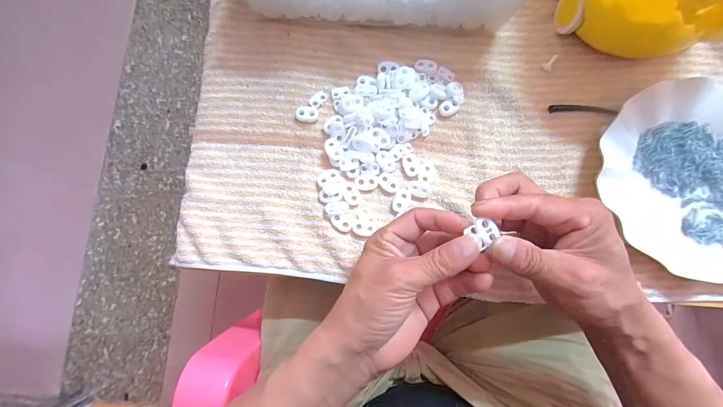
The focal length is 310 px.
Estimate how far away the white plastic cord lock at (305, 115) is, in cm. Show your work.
Endpoints: (294, 114), (319, 114)
True size: about 2.5 cm
Size in the image = 319 - 294 = 25 px
Distance = focal length * true size / size in the image = 310 * 2.5 / 25 = 31.0 cm
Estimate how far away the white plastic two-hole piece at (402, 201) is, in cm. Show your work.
Endpoints: (391, 209), (411, 194)
True size: about 2.3 cm
Size in the image = sqrt((411 - 391)^2 + (209 - 194)^2) = 25 px
Distance = focal length * true size / size in the image = 310 * 2.3 / 25 = 28.5 cm
